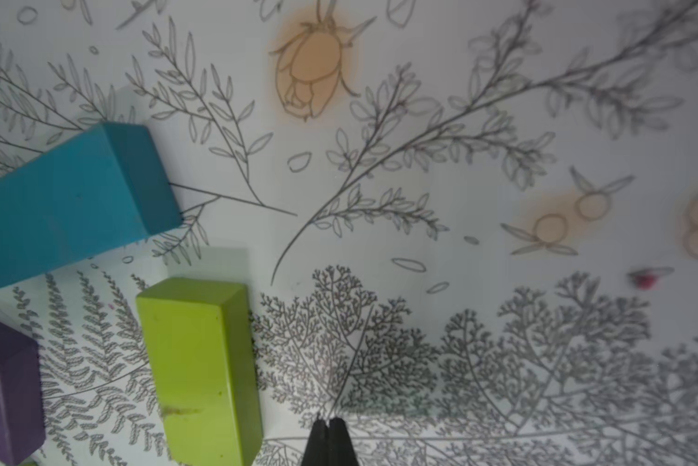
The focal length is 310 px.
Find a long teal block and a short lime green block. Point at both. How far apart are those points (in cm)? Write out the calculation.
Long teal block: at (52, 204), depth ~ 9.1 cm
Short lime green block: at (201, 373), depth ~ 9.4 cm
Offset in the image plane ~ 6.3 cm
Depth offset = 9.4 - 9.1 = 0.3 cm
Distance = sqrt(offset in the image plane**2 + depth offset**2) = sqrt(6.3**2 + 0.3**2) = 6.3 cm
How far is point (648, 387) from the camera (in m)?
0.077
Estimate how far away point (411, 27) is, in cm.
6.8
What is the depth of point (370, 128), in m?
0.077
